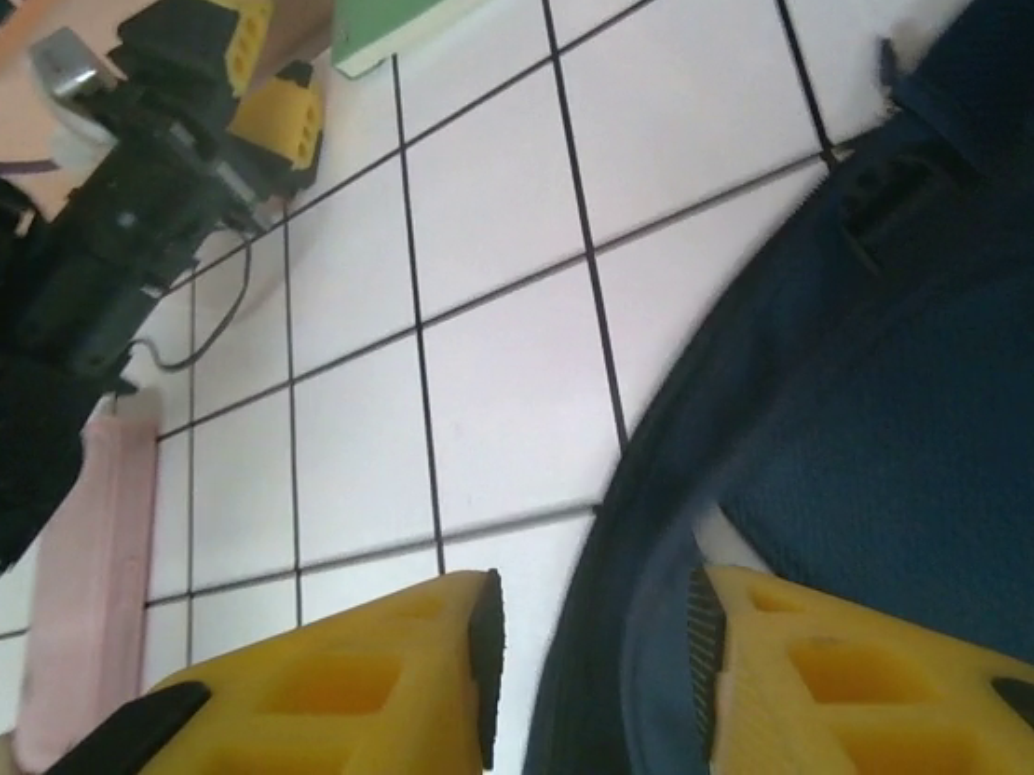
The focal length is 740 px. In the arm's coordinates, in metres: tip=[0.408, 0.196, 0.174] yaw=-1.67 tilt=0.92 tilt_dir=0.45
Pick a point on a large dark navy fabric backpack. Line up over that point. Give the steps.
Large dark navy fabric backpack: at (921, 403)
Spot straight below the gripper: (898, 571)
Error right in the image ≈ 0.028 m
Error up in the image ≈ 0.035 m
Image right, in the arm's axes = (cos(yaw), sin(yaw)) = (cos(-1.67), sin(-1.67)) = (-0.099, -0.995)
Image up, in the arm's axes = (-sin(yaw), cos(yaw)) = (0.995, -0.099)
Move = error right × image right + error up × image up = 0.028 × (-0.099, -0.995) + 0.035 × (0.995, -0.099) = (0.032, -0.031) m
New position = tip + move = (0.408, 0.196) + (0.032, -0.031) = (0.440, 0.165) m
Length of the move = √(0.032² + (-0.031)²) = 0.045 m
Lined up before the move (within 0.02 m)? 0.045 ≥ 0.02, so no
